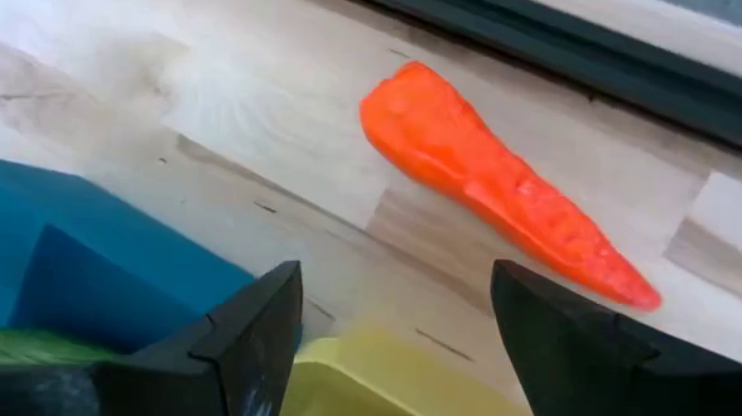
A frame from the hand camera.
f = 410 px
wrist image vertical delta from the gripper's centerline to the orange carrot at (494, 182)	1.0 centimetres up
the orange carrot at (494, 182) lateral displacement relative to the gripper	4.2 centimetres to the right
